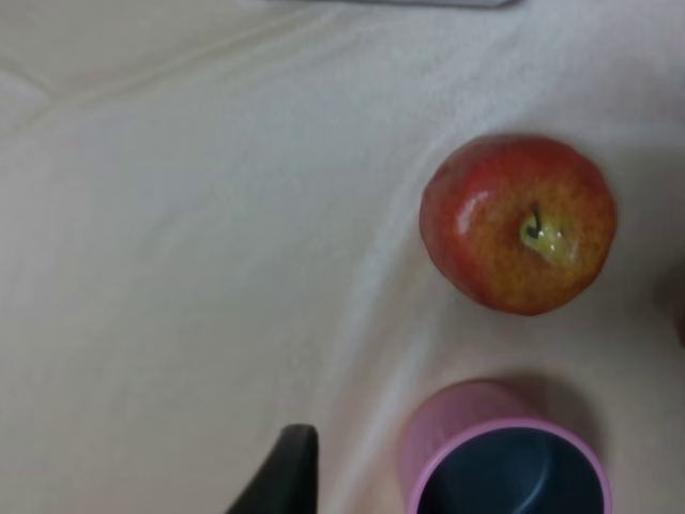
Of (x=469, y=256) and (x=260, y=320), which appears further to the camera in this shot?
(x=260, y=320)

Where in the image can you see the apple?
[518,223]

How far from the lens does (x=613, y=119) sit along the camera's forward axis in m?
0.31

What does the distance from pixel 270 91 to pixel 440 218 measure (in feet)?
0.33

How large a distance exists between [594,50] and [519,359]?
15.0 cm

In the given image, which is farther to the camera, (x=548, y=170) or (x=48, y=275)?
(x=48, y=275)

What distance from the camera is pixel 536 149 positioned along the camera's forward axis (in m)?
0.25

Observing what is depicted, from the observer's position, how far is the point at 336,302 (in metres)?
0.31

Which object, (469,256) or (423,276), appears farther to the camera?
(423,276)

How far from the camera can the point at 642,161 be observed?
0.31 m

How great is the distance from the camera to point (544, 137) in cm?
30.8

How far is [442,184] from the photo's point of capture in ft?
0.86

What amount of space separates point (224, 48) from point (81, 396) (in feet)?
0.57

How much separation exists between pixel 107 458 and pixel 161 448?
0.03 metres

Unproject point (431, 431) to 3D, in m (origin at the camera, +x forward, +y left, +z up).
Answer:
(0.292, -0.037, -0.076)

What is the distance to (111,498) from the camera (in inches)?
12.36

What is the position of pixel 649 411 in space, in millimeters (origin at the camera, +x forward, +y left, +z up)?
(332, -152, -76)

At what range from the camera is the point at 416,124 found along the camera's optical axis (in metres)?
0.30
